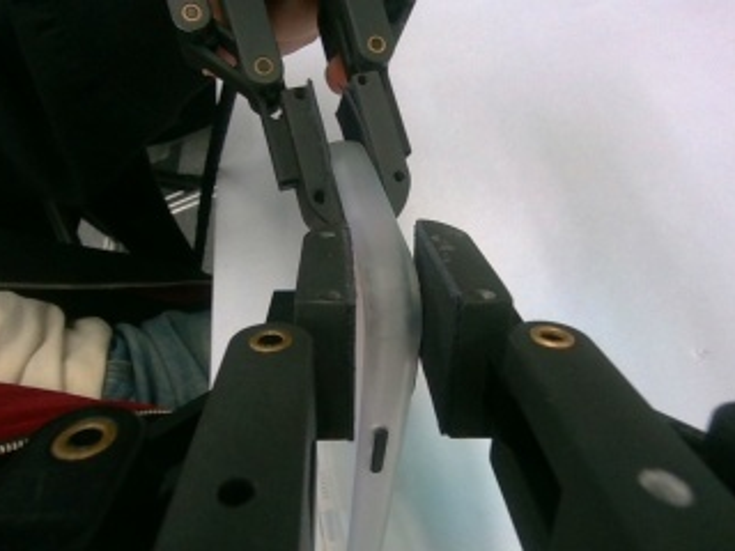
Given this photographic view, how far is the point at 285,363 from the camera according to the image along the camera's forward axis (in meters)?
0.07

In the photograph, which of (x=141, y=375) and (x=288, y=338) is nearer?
(x=288, y=338)

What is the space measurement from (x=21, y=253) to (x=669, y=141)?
419 mm

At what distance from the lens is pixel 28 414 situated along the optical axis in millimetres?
257

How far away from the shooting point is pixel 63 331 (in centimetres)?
35.0

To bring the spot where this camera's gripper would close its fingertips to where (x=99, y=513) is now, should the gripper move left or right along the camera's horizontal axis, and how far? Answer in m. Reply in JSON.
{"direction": "left", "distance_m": 0.031}

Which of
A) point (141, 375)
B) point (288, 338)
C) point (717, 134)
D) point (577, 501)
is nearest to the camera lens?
point (577, 501)

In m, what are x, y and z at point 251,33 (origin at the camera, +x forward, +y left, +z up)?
(0.150, 0.035, 0.074)

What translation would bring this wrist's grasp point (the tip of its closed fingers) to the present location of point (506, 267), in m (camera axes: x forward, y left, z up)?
(0.157, -0.070, 0.011)

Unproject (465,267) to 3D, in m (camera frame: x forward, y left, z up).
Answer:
(0.088, -0.017, 0.001)

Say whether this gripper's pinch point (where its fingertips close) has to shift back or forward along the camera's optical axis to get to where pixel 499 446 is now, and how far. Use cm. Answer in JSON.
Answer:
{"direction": "back", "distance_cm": 3.4}

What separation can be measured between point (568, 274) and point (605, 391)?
20.6 cm

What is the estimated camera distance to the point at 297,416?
0.06 meters

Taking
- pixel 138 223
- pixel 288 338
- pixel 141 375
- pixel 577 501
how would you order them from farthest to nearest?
pixel 138 223 → pixel 141 375 → pixel 288 338 → pixel 577 501

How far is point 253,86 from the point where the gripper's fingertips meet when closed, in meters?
0.08

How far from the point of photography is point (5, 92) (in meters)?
0.28

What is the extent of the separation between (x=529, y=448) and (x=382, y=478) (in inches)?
1.76

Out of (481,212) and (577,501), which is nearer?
(577,501)

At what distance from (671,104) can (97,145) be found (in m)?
0.34

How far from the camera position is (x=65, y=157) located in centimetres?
30.4

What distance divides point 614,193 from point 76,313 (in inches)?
15.00

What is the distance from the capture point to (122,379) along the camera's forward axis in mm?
340

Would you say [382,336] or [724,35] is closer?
[382,336]

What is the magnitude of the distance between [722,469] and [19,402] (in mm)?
306

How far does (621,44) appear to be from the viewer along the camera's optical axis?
1.047ft

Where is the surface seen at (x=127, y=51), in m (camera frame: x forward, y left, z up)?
(0.264, 0.130, 0.122)

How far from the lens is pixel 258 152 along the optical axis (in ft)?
1.28
